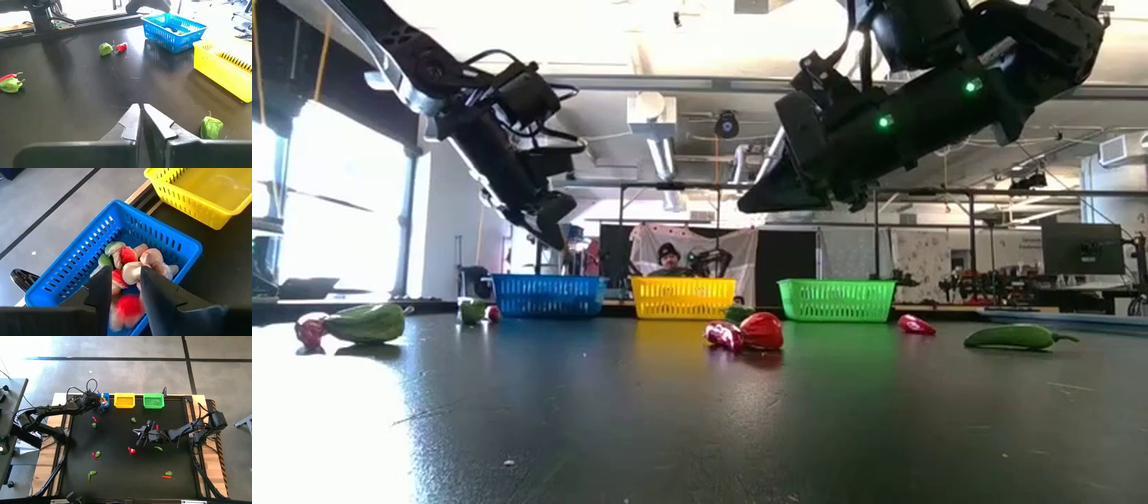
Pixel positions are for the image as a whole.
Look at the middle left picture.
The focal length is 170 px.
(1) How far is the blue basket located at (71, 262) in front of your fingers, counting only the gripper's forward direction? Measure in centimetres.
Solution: About 8.3 cm.
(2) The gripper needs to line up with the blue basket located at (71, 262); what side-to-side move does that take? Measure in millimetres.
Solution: Left: 60 mm.
